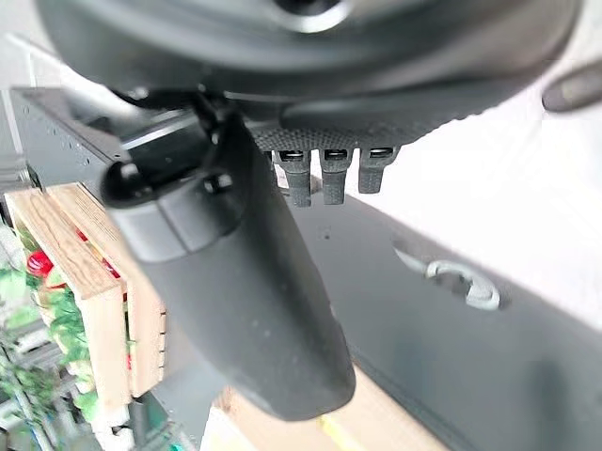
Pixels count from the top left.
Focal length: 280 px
range to pixel column 76, row 198	65.7 cm
d_depth(pixel column 435, row 228, pixel column 213, row 431)	34.2 cm
nearest pick (pixel column 379, row 356, pixel column 288, row 131)	pixel column 288, row 131
